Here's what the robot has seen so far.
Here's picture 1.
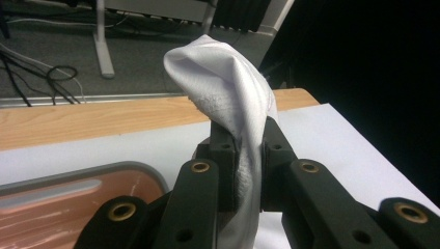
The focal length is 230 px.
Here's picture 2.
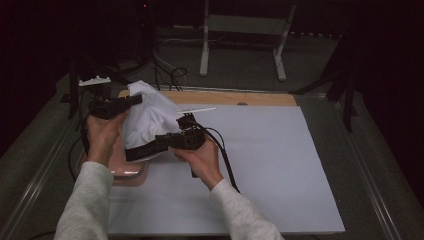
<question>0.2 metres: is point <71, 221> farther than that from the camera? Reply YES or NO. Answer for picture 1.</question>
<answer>YES</answer>
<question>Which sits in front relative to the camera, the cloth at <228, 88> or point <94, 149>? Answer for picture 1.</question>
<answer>It looks like the cloth at <228, 88> is nearer.</answer>
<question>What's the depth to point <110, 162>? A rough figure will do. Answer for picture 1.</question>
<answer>Looks like 0.32 metres.</answer>
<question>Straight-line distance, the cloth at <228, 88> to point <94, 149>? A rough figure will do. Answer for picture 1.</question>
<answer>It's about 0.30 metres.</answer>
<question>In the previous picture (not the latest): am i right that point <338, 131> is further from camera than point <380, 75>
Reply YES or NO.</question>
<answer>NO</answer>
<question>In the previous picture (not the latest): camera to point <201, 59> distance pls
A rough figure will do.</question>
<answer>It's 0.10 metres away.</answer>
